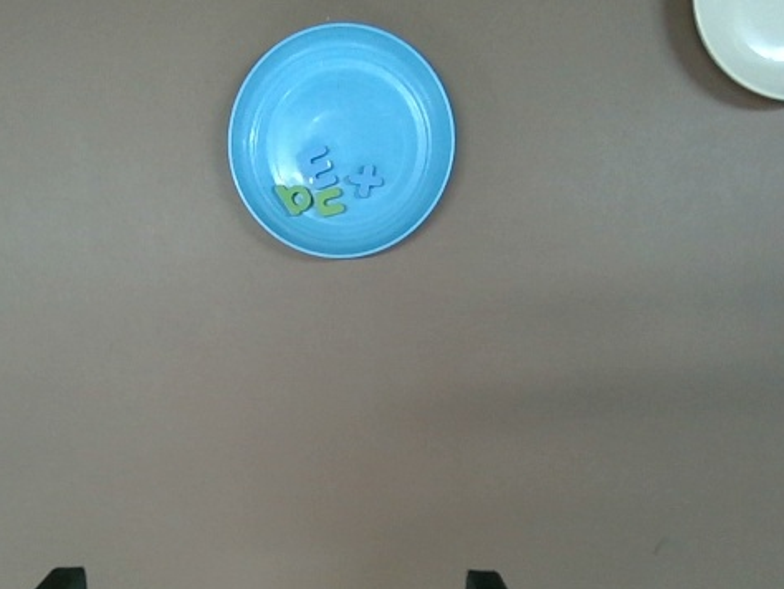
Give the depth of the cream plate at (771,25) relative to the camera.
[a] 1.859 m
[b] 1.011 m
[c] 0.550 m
[c]
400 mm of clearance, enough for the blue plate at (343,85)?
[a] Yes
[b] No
[a]
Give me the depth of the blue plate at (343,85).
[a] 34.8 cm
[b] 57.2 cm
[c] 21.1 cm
[b]
